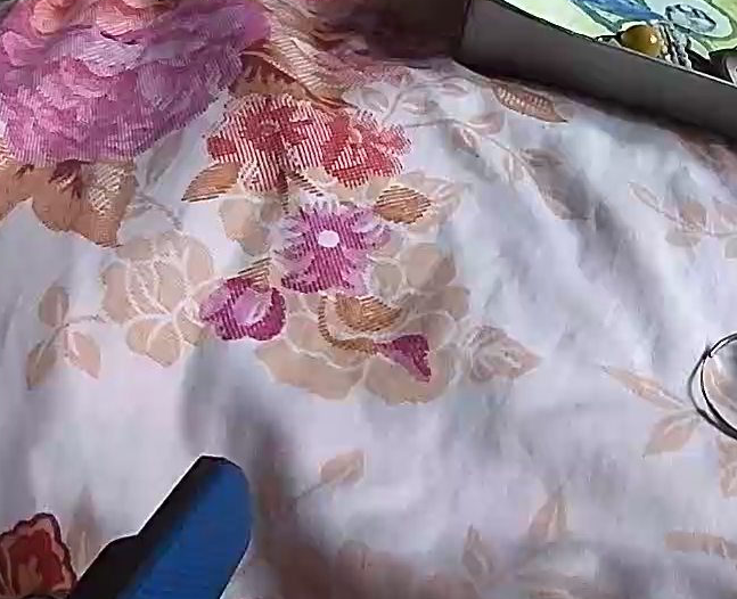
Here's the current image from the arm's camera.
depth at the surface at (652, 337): 0.200 metres
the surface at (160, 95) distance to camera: 0.244 metres
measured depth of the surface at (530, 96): 0.263 metres
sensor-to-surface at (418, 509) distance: 0.156 metres
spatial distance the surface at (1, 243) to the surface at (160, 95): 0.091 metres
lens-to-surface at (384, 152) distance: 0.224 metres
